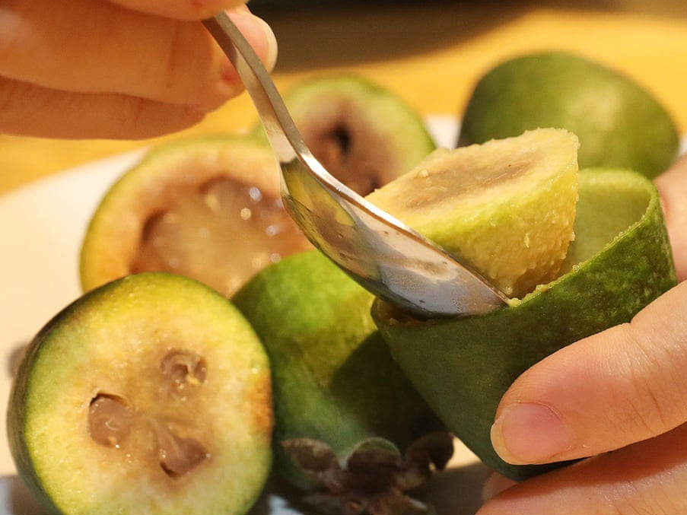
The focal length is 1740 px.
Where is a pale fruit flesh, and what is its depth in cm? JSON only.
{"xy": [496, 205], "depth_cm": 26.8}
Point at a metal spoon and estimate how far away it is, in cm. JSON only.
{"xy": [351, 214], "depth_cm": 26.6}
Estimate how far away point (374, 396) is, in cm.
30.9
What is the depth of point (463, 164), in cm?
29.0
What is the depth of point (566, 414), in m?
0.266
